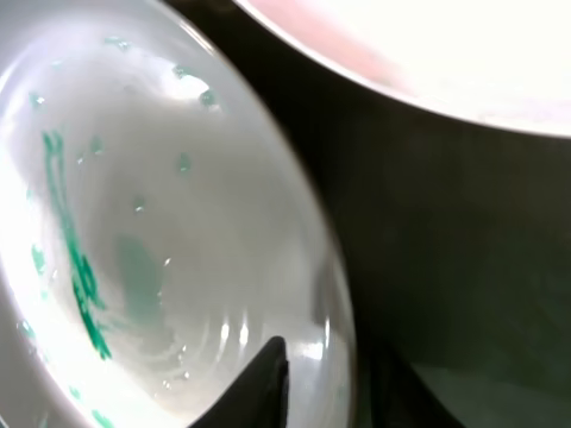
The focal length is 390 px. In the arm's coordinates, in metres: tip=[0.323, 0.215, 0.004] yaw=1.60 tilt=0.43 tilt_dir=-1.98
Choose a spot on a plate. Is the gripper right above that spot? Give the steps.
Plate: pixel (146, 257)
Where the gripper would land: (340, 338)
Offset right in the picture ≈ -0.071 m
Offset up in the picture ≈ 0.011 m
Picture right, in the arm's axes = (cos(yaw), sin(yaw)) = (cos(1.60), sin(1.60)) = (-0.029, 1.000)
Picture up, in the arm's axes = (-sin(yaw), cos(yaw)) = (-1.000, -0.029)
Move = offset right × picture right + offset up × picture up = -0.071 × (-0.029, 1.000) + 0.011 × (-1.000, -0.029) = (-0.009, -0.071) m
New position = tip + move = (0.323, 0.215) + (-0.009, -0.071) = (0.314, 0.144) m
Distance to move = √((-0.009)² + (-0.071)²) = 0.072 m
Lined up (within 0.02 m)? 0.072 ≥ 0.02, so no
